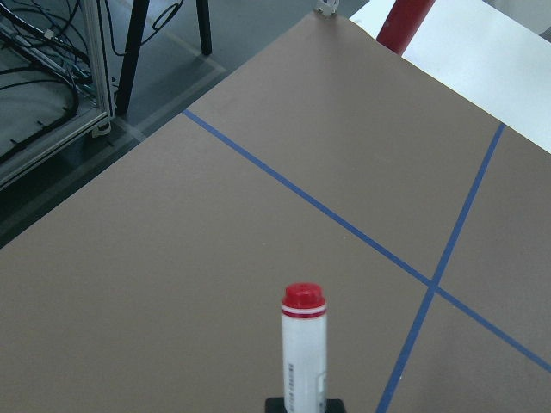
From this vantage point, how far off is pixel (214, 328)?
=> I'd estimate 41.3 centimeters.
depth of pixel (442, 275)
=> About 51.8 centimeters.
Estimate how far from the lens pixel (363, 169) is.
=> Somewhere near 58.3 centimeters.
Compute the depth of pixel (190, 225) in camera coordinates.
=> I'd say 46.7 centimeters.
